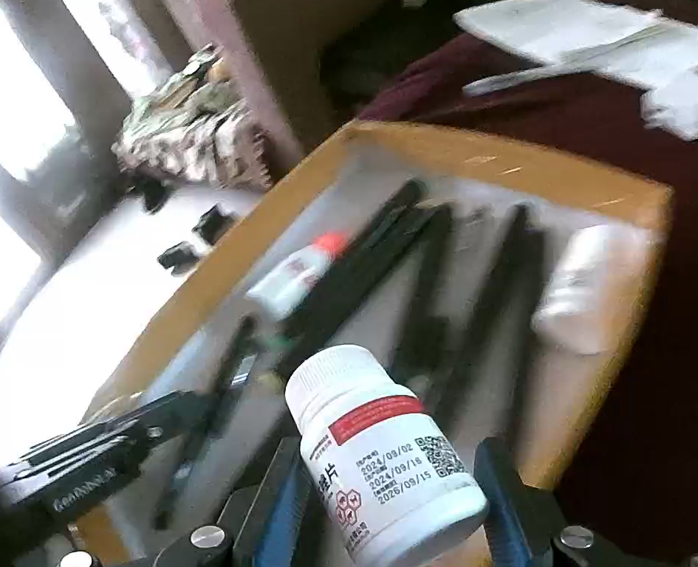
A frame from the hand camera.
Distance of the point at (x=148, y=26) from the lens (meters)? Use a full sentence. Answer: From the lens, the point at (x=148, y=26) is about 2.500 m away.
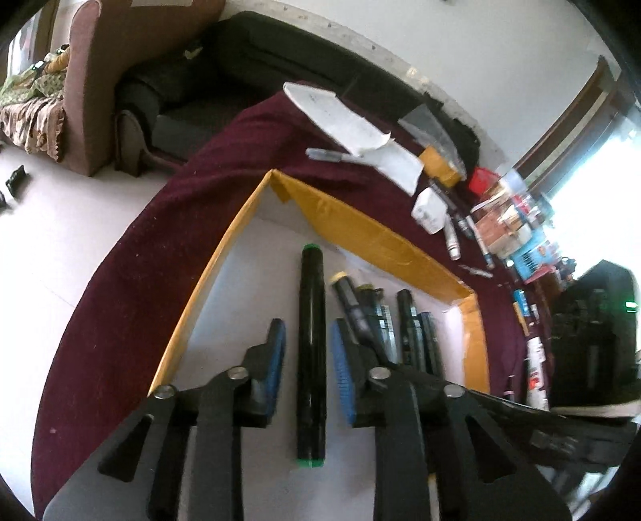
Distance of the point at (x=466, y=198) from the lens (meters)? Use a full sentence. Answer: From the lens, the point at (x=466, y=198) is about 0.519 m away.
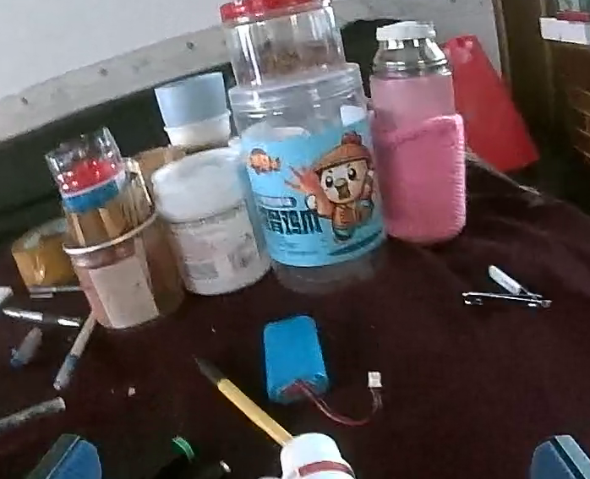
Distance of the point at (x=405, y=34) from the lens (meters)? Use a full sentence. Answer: From the lens, the point at (x=405, y=34) is about 0.379 m away.
